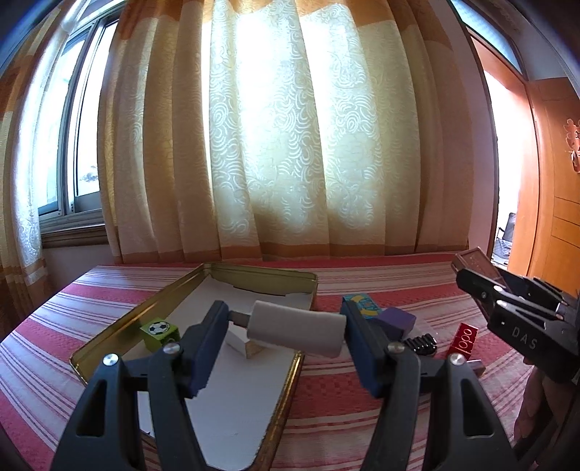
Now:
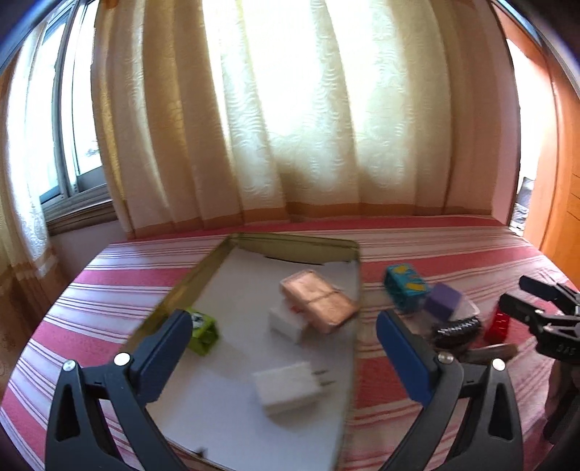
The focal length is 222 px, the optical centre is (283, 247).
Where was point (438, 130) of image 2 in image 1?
[407, 172]
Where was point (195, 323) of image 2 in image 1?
[158, 329]
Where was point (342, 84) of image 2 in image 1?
[313, 131]
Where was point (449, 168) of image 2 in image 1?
[419, 207]
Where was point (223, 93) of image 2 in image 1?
[209, 138]
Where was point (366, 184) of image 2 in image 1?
[336, 225]
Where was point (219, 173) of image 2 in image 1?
[201, 210]
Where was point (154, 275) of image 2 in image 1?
[133, 294]
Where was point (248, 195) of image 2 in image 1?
[226, 233]
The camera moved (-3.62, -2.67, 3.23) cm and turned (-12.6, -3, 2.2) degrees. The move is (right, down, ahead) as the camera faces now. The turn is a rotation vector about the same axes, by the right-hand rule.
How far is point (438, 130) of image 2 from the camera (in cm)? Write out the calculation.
Same point in image 1: (407, 172)
Lens distortion: too large to triangulate
Depth by eye ≈ 37.0 cm
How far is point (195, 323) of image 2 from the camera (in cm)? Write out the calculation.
Same point in image 1: (158, 329)
Lens distortion: too large to triangulate
Depth by eye ≈ 19.5 cm
